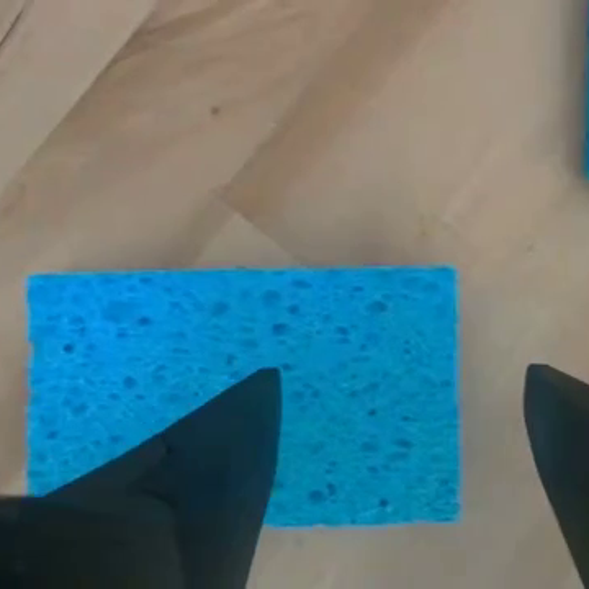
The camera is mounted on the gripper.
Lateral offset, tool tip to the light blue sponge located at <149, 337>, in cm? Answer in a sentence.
Relative to the jaws, the side-to-side position of the light blue sponge located at <149, 337> is 6.1cm left.
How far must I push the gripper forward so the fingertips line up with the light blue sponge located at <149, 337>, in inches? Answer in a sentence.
The approach-axis offset between the TCP and the light blue sponge located at <149, 337> is 0.8in.
